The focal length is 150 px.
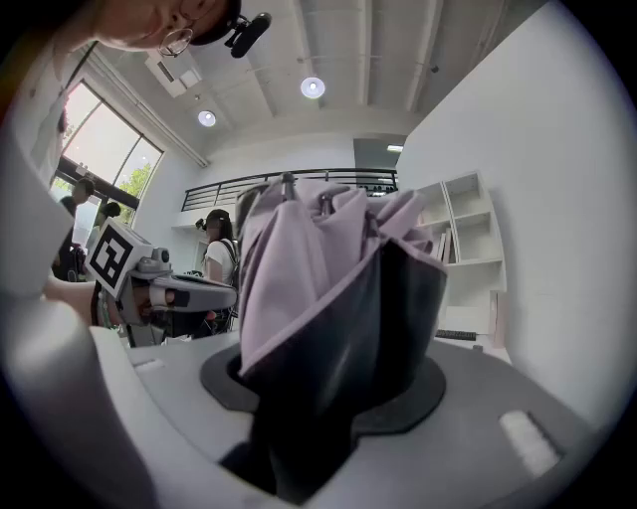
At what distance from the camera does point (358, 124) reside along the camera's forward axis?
3.363m

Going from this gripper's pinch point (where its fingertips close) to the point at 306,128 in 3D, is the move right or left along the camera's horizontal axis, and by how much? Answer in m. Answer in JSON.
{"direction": "left", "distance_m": 0.432}

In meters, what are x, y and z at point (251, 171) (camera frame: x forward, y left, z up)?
(3.616, 1.924, 2.165)

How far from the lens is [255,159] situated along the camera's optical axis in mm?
3638

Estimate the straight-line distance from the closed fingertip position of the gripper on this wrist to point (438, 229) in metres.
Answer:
1.324

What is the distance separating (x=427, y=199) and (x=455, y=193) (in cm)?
25.1

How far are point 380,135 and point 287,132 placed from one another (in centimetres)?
260.5

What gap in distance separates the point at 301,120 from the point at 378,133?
7.334ft

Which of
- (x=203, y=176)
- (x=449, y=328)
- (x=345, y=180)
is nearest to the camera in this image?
(x=449, y=328)

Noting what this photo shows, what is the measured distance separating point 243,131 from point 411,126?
5113 millimetres

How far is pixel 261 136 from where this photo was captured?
3672 mm

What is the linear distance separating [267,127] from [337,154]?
2.455m

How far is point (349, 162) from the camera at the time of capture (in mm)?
3363

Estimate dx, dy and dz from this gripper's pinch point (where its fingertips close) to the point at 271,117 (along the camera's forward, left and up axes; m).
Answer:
(3.564, 1.576, 4.224)

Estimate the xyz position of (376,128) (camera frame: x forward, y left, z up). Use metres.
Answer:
(3.299, -1.497, 3.325)

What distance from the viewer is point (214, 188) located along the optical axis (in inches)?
143.37

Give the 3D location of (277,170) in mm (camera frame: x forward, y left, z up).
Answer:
(3522, 1146, 2065)

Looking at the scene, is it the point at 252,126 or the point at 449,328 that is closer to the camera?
the point at 449,328

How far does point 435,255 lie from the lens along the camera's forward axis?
1097mm

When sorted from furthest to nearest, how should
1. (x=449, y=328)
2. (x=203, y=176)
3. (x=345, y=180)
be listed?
(x=203, y=176)
(x=345, y=180)
(x=449, y=328)

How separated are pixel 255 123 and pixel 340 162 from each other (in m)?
3.231

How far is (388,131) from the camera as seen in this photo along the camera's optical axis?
325.3cm

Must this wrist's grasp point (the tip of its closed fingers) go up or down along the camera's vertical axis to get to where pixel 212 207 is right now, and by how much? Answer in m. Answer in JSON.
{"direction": "up", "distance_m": 1.192}

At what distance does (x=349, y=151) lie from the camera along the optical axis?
3384 millimetres

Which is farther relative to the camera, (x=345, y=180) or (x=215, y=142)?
(x=215, y=142)

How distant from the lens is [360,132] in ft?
11.010
